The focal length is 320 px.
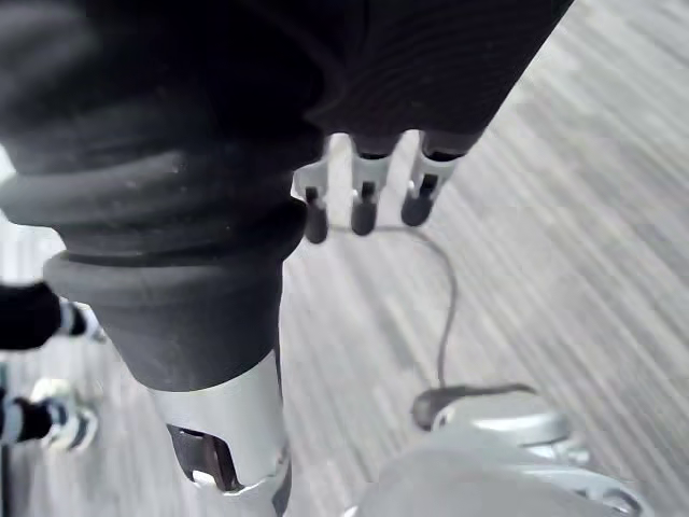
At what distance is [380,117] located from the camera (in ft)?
0.228

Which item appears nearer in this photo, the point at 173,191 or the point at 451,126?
the point at 173,191

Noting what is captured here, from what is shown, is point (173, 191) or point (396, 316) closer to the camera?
point (173, 191)

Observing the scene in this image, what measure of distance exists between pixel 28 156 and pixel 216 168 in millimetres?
37

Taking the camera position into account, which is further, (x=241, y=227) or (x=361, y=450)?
(x=361, y=450)

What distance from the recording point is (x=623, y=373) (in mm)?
486

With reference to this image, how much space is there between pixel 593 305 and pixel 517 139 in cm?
34.3

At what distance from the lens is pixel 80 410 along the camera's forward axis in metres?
0.800

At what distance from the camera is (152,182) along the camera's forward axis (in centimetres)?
6.1

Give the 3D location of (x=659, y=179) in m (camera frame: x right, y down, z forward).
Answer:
(0.537, -0.153, 0.534)

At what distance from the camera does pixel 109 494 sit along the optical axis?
2.350 feet

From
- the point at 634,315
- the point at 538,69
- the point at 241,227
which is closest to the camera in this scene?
the point at 241,227

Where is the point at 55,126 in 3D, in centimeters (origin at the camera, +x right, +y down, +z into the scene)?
(-5.0, -2.6, 5.8)

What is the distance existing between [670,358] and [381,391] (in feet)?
1.440

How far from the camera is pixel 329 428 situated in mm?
631

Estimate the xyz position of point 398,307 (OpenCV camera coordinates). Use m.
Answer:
(0.124, 0.071, 0.643)

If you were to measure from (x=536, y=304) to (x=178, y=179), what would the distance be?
2.042 feet

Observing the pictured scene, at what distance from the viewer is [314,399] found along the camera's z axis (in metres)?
0.660

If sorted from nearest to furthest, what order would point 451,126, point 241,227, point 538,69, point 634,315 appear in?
point 241,227 < point 451,126 < point 634,315 < point 538,69

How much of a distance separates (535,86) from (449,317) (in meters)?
0.504

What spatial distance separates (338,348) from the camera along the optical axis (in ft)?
2.190

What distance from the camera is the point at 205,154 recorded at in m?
0.062

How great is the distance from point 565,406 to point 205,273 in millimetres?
621
